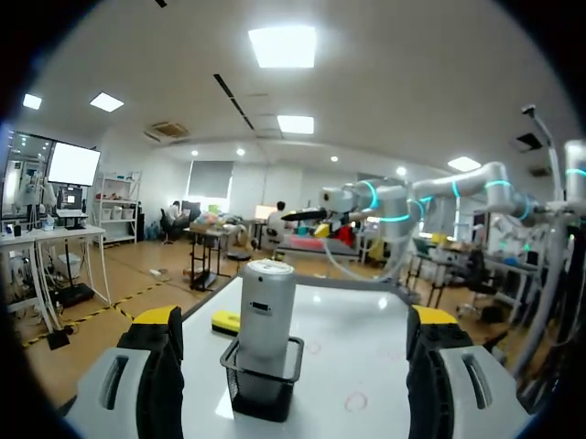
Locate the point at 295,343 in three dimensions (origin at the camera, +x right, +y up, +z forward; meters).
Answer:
(-0.002, -0.137, 0.197)

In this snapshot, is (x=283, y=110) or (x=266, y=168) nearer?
(x=283, y=110)

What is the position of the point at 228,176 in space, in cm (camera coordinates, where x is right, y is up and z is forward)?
(-185.4, 134.9, 488.1)

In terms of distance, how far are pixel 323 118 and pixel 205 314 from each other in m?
3.164

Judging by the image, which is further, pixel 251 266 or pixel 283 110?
pixel 283 110

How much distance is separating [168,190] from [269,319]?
5920mm

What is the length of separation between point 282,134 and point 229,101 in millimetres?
1502

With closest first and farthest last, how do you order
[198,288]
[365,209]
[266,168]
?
[365,209] → [198,288] → [266,168]

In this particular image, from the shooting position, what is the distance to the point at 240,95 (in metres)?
2.209

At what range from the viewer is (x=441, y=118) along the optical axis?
1854 mm

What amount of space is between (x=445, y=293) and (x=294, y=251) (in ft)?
9.857

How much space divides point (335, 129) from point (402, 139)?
1.256 metres

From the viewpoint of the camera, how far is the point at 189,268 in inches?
105.18

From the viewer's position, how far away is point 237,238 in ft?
12.121

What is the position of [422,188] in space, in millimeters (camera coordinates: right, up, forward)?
(553, 165, 719)

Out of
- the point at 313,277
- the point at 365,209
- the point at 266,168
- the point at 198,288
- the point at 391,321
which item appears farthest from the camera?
the point at 266,168

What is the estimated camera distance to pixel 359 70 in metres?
1.511

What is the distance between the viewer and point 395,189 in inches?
20.87

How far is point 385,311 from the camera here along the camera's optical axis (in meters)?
0.501

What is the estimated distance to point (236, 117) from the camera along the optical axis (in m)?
2.892

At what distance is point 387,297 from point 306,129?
3.309m

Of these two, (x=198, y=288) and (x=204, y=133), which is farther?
(x=204, y=133)

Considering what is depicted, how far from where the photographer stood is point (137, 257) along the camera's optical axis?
101.21 inches
